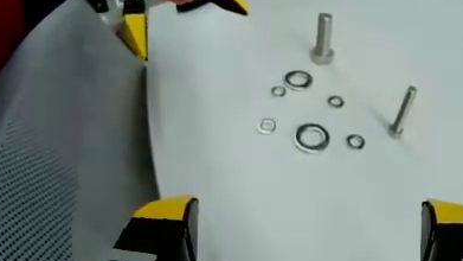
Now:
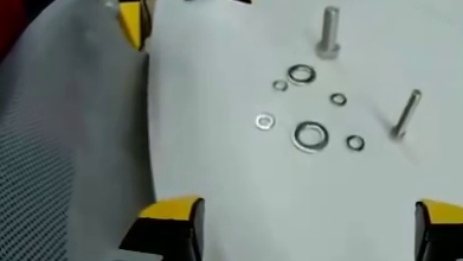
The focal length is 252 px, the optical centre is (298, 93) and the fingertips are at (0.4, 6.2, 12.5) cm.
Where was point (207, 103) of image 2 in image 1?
[208, 111]
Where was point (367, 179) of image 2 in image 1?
[368, 177]
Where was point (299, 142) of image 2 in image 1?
[301, 143]
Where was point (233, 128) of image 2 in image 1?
[235, 134]
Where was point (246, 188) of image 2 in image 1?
[251, 190]
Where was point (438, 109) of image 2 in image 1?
[433, 107]
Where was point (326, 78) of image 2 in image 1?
[322, 82]
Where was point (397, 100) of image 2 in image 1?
[393, 98]
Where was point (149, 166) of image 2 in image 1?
[154, 174]
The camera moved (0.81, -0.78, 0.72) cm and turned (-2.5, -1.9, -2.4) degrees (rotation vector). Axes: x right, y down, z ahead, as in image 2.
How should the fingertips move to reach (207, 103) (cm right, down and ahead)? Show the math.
Match in image 1: (208, 111)
Lens distortion: small
Without the rotation = (208, 111) rotated by (2.5, 1.9, 2.4) degrees = (217, 96)
Disparity in x = 217 - 207 = 10 px
Pixels from centre = 217 - 298 = -81 px
Depth = (focal length · move right - pixels from centre · move ahead) / disparity = (252 · 0.81 - (-81) · 0.72) / 10 = (204.12 - (-58.32)) / 10 = 262.44 / 10 = 26.2 cm
Right of the camera ≈ -9.9 cm
Down from the camera ≈ 1.1 cm
From the fingertips = (right, down, depth) - fingertips = (-9.9, 1.1, 26.2) - (0.4, 6.2, 12.5) = (-10.3, -5.1, 13.7) cm
Between the fingers? no
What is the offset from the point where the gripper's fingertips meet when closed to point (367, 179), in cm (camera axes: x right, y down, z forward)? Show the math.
Match in image 1: (368, 177)
Lens distortion: too large to triangulate
Estimated depth ≈ 20.6 cm
Right of the camera ≈ 6.1 cm
Down from the camera ≈ 7.6 cm
From the fingertips = (right, down, depth) - fingertips = (6.1, 7.6, 20.6) - (0.4, 6.2, 12.5) = (5.7, 1.4, 8.1) cm
Between the fingers? no
